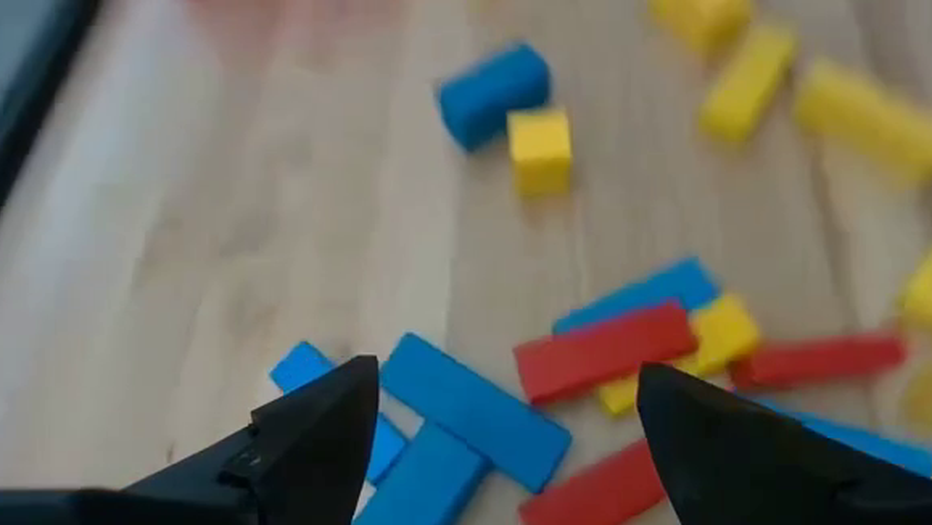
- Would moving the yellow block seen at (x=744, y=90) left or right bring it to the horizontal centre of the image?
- Left.
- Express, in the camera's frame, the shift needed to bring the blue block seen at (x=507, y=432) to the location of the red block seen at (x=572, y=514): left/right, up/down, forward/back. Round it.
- Right: 2 cm, then down: 3 cm, then back: 2 cm.
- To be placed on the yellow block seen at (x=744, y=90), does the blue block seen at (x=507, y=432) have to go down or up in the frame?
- Up.
